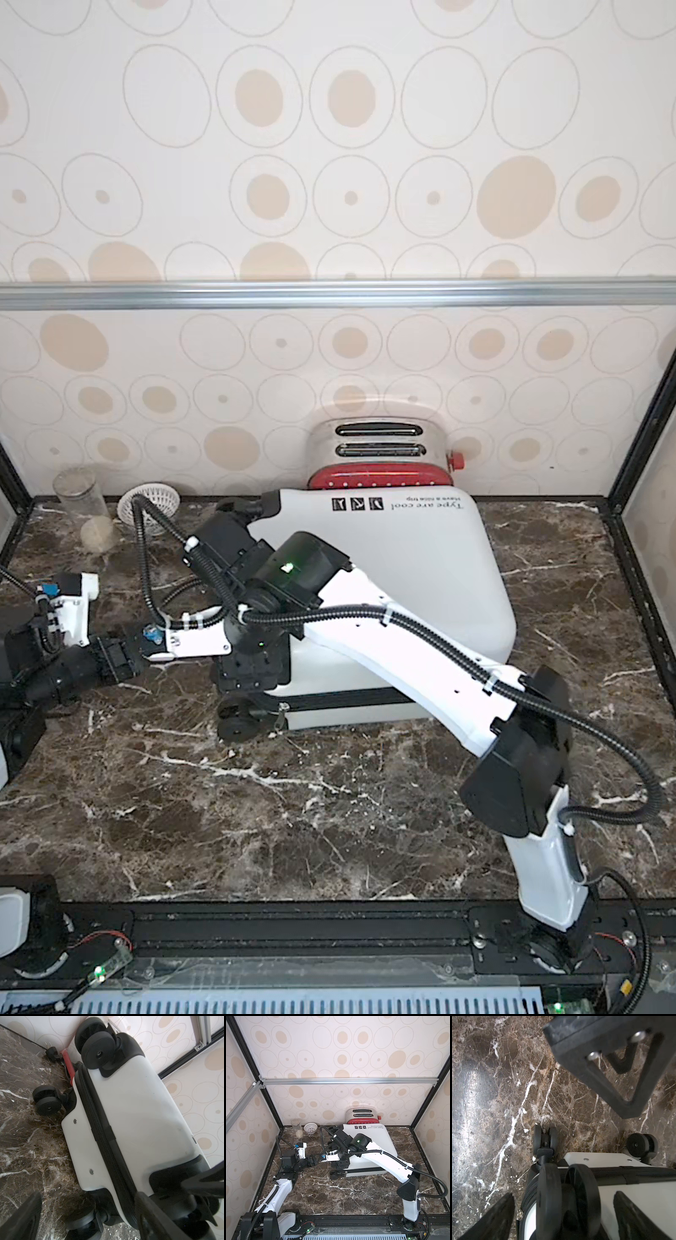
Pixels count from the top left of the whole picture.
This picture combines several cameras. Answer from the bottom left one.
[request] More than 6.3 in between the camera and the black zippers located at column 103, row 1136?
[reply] Yes
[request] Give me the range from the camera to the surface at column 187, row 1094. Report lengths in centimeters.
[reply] 81.4 cm
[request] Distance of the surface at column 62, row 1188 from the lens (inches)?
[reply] 9.7 in
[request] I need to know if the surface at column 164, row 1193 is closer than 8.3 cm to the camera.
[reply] No
